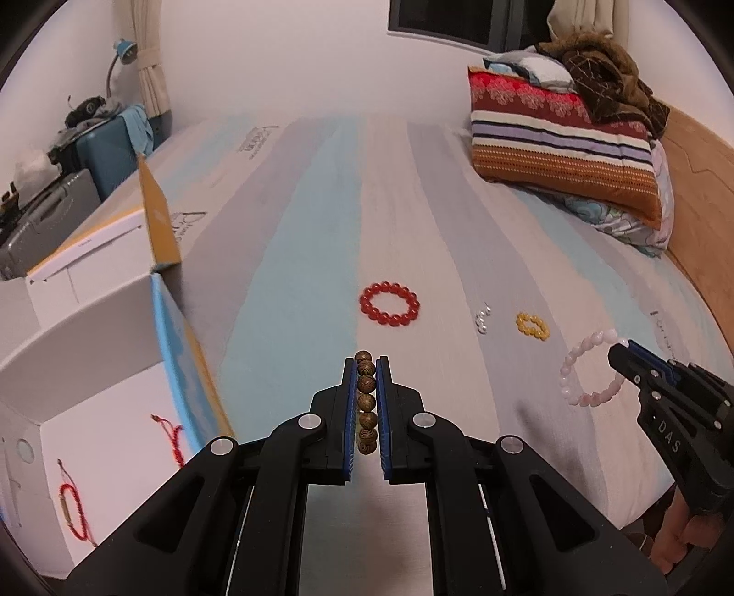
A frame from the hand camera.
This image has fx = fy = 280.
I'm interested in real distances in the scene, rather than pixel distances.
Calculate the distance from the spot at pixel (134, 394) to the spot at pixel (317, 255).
32.8 cm
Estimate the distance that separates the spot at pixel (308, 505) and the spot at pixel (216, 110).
136.3 cm
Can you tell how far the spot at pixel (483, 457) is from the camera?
6.4 cm
